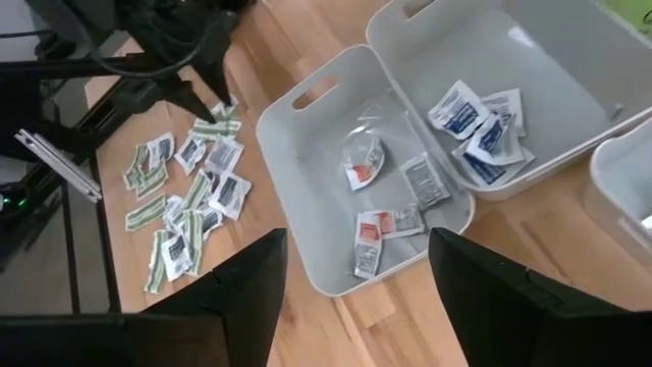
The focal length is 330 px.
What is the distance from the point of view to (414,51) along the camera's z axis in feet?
1.141

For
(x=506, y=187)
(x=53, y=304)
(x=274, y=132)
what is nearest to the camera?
(x=506, y=187)

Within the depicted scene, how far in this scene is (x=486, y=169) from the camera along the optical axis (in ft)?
0.948

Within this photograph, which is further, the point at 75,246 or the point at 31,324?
the point at 75,246

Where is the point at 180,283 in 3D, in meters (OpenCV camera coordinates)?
(-0.198, 0.132, 0.429)

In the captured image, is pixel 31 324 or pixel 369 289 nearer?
pixel 31 324

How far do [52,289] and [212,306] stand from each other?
269.2cm

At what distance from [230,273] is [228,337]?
1.5cm

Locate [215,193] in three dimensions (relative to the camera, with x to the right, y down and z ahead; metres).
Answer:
(-0.155, 0.014, 0.439)

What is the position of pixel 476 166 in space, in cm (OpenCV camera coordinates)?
(12.8, -1.4, 29.3)

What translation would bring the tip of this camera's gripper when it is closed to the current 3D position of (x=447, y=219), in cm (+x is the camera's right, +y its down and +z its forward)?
(9.4, 1.5, 18.9)

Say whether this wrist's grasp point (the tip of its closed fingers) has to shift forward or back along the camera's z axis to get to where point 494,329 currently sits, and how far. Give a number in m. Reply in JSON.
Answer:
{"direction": "back", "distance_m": 0.038}

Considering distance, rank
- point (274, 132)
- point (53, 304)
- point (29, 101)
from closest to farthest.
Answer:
1. point (274, 132)
2. point (29, 101)
3. point (53, 304)

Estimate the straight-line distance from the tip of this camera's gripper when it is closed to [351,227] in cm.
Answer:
23.5

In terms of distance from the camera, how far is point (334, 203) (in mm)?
358

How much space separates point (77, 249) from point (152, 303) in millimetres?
2080

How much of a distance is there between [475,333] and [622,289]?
0.793 feet

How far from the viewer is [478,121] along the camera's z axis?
29.7 cm

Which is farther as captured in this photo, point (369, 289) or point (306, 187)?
point (306, 187)

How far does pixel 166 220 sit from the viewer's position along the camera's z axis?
467 millimetres

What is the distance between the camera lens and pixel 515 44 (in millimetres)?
314

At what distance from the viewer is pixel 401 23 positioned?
31.5 cm

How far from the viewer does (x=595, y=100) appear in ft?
0.888

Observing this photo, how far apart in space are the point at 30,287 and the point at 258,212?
2.652 meters

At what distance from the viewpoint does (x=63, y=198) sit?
7.423ft

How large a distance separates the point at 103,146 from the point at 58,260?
2.072 metres

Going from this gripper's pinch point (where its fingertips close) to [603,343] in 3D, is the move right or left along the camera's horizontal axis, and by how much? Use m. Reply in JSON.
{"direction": "right", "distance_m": 0.028}
